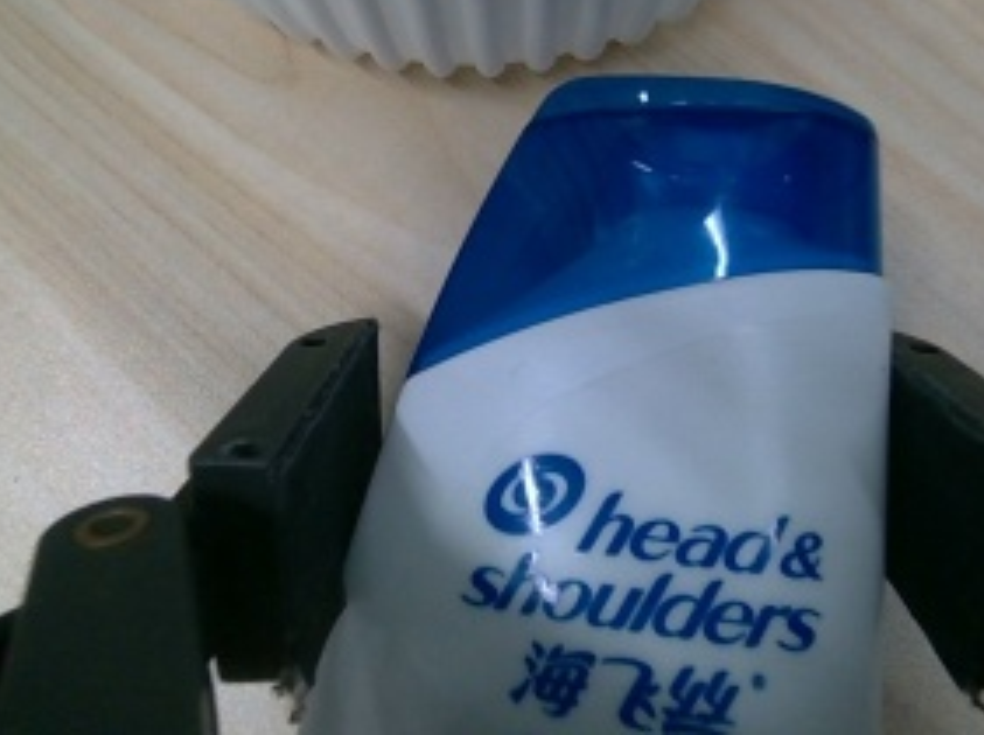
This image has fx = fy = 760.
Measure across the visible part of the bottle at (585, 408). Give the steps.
Real span ≈ 4.7 cm
Opposite edges: (399, 403), (882, 417)
Apparent span = √((882 - 399)² + (417 - 403)²) = 483 px
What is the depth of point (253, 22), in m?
0.122
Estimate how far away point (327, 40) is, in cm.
11.0
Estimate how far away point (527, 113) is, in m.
0.118
